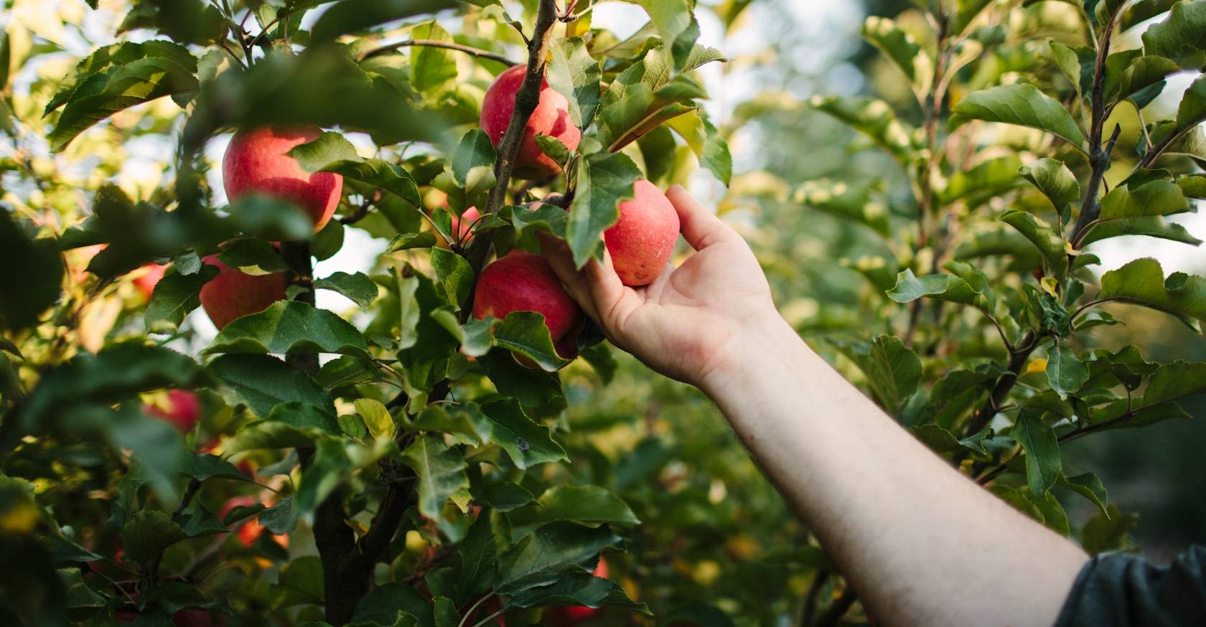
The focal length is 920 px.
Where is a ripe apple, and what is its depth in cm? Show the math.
Pixel: (280, 171)
Edges: (228, 146), (338, 200)
Size in pixels = sqrt((338 - 228)^2 + (200 - 146)^2) = 123 px
Physical size ≈ 7.8 cm
Distance from the camera = focal length * physical size / size in pixels = 920 * 7.8 / 123 = 58.3 cm
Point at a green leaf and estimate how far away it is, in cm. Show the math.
Pixel: (291, 333)
Edges: (218, 333), (360, 333)
Size in pixels = 360 - 218 = 142 px
Physical size ≈ 8.1 cm
Distance from the camera = focal length * physical size / size in pixels = 920 * 8.1 / 142 = 52.5 cm
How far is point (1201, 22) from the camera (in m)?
0.612
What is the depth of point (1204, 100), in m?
0.618
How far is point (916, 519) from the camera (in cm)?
55.2
